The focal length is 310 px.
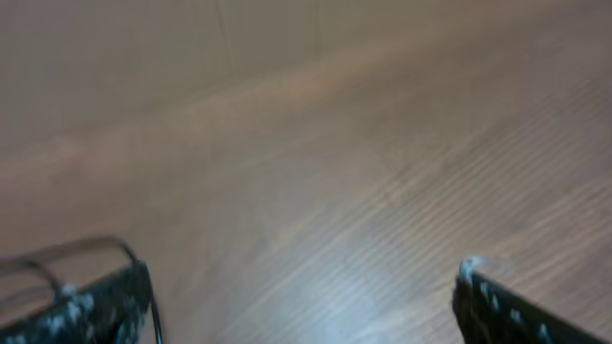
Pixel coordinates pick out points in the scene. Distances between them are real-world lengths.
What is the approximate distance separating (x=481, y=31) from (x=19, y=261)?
0.740 meters

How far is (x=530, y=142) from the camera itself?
0.395 meters

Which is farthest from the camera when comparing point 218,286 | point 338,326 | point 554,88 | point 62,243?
point 554,88

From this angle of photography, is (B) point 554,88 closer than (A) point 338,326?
No

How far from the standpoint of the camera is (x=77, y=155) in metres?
0.384

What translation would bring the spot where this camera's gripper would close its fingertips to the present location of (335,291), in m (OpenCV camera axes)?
(0.027, 0.076, 0.189)

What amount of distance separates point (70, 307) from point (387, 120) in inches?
15.77

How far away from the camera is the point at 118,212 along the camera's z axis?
335 millimetres

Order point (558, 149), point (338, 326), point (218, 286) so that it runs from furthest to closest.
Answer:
point (558, 149) → point (218, 286) → point (338, 326)

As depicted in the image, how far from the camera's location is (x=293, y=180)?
1.184 ft

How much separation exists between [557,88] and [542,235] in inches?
10.77

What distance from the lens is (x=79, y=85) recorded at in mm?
358

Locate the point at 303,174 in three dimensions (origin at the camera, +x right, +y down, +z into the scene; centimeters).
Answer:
(-0.4, 0.2, 36.6)

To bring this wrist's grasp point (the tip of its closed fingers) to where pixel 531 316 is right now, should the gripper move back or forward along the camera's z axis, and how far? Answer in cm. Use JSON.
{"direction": "back", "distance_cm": 3.0}

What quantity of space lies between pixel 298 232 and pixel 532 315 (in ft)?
0.862

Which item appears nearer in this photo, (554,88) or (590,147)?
(590,147)

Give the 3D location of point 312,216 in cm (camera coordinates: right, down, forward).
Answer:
(0.6, 4.7, 33.2)

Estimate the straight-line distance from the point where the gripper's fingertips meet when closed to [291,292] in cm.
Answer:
20.5

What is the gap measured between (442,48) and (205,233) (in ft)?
1.579

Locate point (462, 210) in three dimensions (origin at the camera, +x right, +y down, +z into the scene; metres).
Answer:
(0.169, 0.041, 0.335)

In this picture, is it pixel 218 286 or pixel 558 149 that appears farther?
pixel 558 149

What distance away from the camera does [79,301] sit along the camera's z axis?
0.220ft

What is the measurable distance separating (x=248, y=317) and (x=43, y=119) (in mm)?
337

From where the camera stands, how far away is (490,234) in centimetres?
31.8

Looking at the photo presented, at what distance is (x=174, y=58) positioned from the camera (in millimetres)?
390

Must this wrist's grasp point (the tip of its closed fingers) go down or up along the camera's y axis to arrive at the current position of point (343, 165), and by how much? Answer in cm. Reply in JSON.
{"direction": "up", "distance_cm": 4.2}

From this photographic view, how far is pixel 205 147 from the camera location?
391 mm
